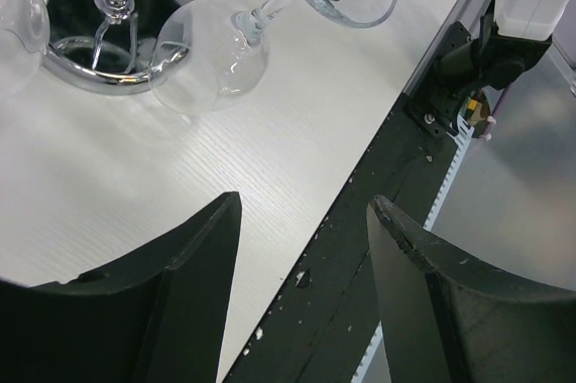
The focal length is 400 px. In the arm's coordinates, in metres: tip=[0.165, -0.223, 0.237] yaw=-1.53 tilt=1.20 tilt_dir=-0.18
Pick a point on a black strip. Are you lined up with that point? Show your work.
Black strip: at (318, 326)
Spot straight below the gripper: (179, 238)
Error right in the image: about 0.140 m
Error up in the image: about -0.079 m
Image right, in the arm's axes = (cos(yaw), sin(yaw)) = (cos(-1.53), sin(-1.53)) = (0.041, -0.999)
Image up, in the arm's axes = (-sin(yaw), cos(yaw)) = (0.999, 0.041)
Move = error right * image right + error up * image up = 0.140 * (0.041, -0.999) + (-0.079) * (0.999, 0.041) = (-0.073, -0.143) m
New position = tip + move = (0.165, -0.223) + (-0.073, -0.143) = (0.092, -0.366) m
Distance to move = sqrt((-0.073)^2 + (-0.143)^2) = 0.161 m
Lined up (within 0.02 m)? 0.161 >= 0.02, so no
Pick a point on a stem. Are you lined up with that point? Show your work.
Stem: at (252, 22)
Spot straight below the gripper: (179, 238)
Error right in the image: about 0.000 m
Error up in the image: about 0.116 m
Image right, in the arm's axes = (cos(yaw), sin(yaw)) = (cos(-1.53), sin(-1.53)) = (0.041, -0.999)
Image up, in the arm's axes = (-sin(yaw), cos(yaw)) = (0.999, 0.041)
Move = error right * image right + error up * image up = 0.000 * (0.041, -0.999) + 0.116 * (0.999, 0.041) = (0.116, 0.005) m
New position = tip + move = (0.165, -0.223) + (0.116, 0.005) = (0.281, -0.218) m
Distance to move = sqrt(0.116^2 + 0.005^2) = 0.116 m
Lined up (within 0.02 m)? 0.116 >= 0.02, so no
